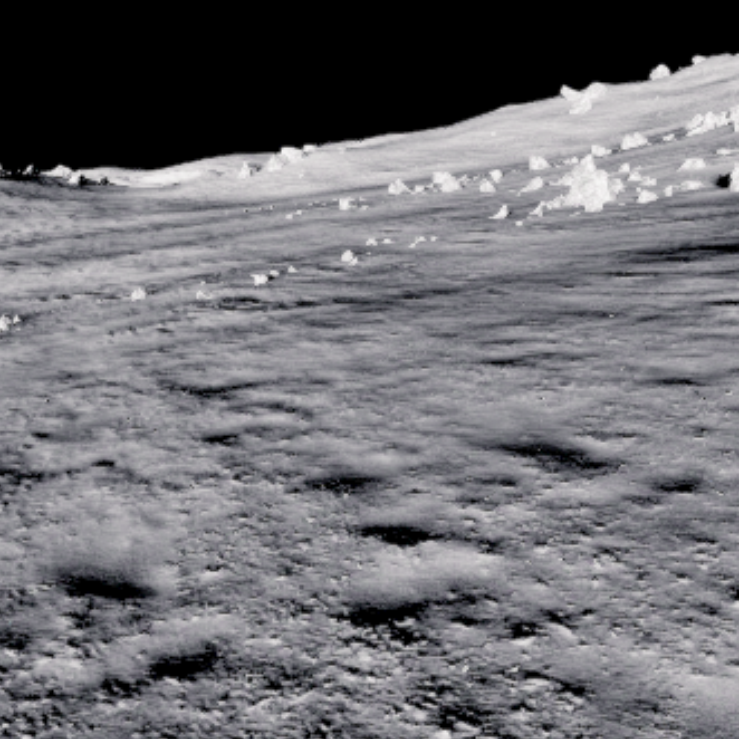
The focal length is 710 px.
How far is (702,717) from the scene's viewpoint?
406 centimetres

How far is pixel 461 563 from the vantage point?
5538mm

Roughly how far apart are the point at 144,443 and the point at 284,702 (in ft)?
16.6

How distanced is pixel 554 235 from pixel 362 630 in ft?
63.9

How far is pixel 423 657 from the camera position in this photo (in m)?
4.60

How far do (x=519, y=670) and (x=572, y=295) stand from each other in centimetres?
1039

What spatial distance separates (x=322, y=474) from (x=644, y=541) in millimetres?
2902

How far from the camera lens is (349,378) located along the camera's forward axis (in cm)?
1040

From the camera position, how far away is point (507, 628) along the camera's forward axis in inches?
189

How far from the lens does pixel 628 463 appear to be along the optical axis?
6.87 m

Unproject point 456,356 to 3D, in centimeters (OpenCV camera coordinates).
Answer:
(120, -26, 1086)

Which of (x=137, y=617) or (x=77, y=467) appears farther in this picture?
(x=77, y=467)

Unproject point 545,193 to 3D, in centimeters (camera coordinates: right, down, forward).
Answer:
(895, -935, 3795)

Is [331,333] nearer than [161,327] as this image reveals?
Yes

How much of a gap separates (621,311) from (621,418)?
16.1 feet

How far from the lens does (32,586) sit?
5.75m

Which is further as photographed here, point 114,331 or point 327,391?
point 114,331

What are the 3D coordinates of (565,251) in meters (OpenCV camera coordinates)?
(4.98, -3.19, 19.29)

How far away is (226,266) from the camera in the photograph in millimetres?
25933

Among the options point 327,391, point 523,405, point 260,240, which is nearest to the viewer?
point 523,405

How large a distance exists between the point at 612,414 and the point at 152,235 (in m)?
41.3

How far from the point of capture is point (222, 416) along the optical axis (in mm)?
9381

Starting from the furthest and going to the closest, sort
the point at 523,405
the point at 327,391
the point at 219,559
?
the point at 327,391
the point at 523,405
the point at 219,559
